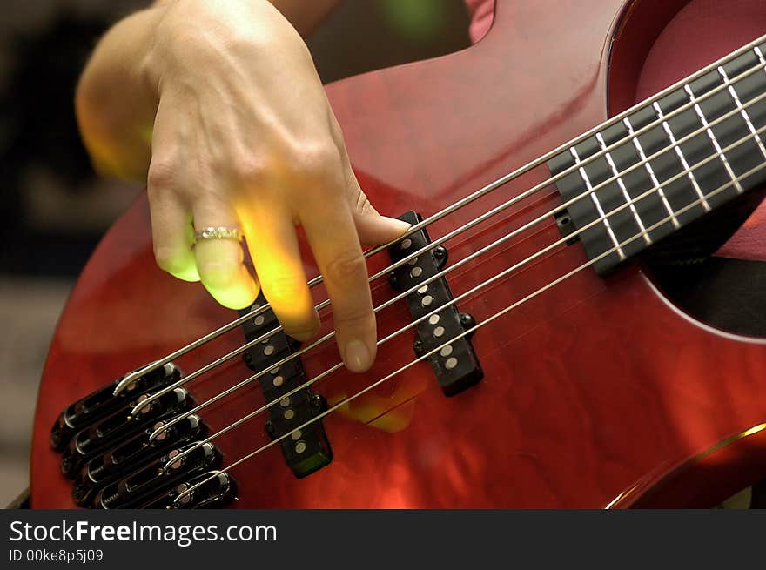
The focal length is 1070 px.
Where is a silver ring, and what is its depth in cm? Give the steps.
Pixel: (218, 233)
Endpoints: (194, 234), (241, 233)
Span in the image = √((241 - 194)² + (234 - 233)²) = 47 px
Real span ≈ 2.2 cm
Depth = focal length × real span / span in the image = 1070 × 2.2 / 47 = 50.1 cm
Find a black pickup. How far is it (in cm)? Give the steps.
Pixel: (442, 321)
Endpoints: (400, 217), (463, 389)
Span in the image = √((463 - 400)² + (389 - 217)²) = 183 px
Real span ≈ 9.4 cm
Depth = focal length × real span / span in the image = 1070 × 9.4 / 183 = 55.0 cm
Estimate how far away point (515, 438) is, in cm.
53.4
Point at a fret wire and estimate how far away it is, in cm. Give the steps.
Pixel: (597, 203)
Endpoints: (571, 148), (623, 260)
Span in the image = √((623 - 571)² + (260 - 148)²) = 123 px
Real span ≈ 6.4 cm
Depth = focal length × real span / span in the image = 1070 × 6.4 / 123 = 55.7 cm
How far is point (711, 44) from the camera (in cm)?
63.0
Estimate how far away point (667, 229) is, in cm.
53.7
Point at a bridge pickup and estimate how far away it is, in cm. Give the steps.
Pixel: (289, 407)
Endpoints: (256, 299), (315, 470)
Span in the image = √((315 - 256)² + (470 - 299)²) = 181 px
Real span ≈ 9.3 cm
Depth = focal length × real span / span in the image = 1070 × 9.3 / 181 = 55.0 cm
